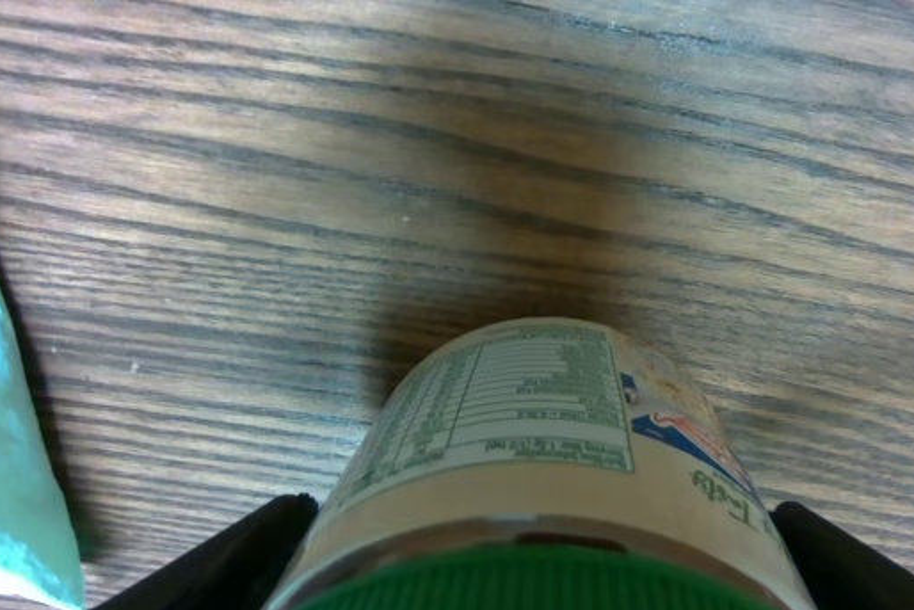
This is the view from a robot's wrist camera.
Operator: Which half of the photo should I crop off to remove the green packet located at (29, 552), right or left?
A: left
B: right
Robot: A
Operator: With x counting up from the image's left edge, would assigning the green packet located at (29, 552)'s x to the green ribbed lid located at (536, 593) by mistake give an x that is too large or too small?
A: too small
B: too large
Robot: A
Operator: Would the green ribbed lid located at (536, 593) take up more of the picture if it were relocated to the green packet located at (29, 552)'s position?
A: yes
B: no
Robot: B
